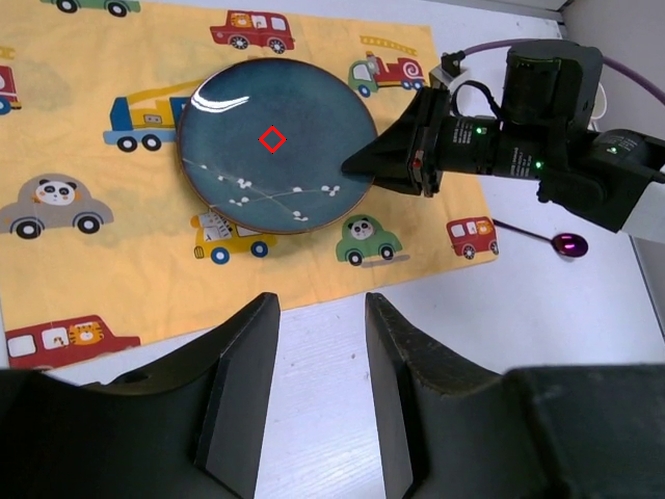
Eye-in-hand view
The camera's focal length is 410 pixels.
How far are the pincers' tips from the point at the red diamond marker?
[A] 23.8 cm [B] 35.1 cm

[B] 35.1 cm

